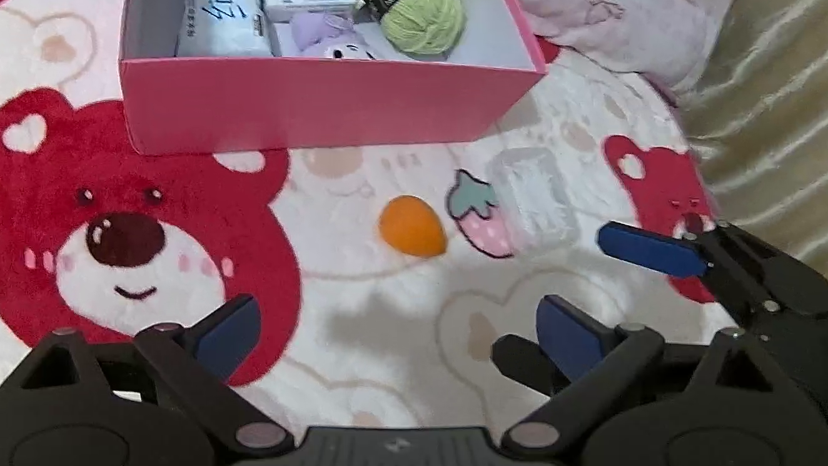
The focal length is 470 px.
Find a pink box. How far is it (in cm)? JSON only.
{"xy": [320, 106], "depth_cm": 29.4}
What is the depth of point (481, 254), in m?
0.363
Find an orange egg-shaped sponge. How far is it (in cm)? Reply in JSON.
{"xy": [411, 226], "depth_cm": 32.3}
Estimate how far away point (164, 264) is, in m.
0.269
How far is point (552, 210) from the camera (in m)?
0.379
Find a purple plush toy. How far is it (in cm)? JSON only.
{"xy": [333, 38], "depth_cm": 34.9}
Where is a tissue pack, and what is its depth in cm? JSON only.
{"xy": [223, 15], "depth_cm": 33.6}
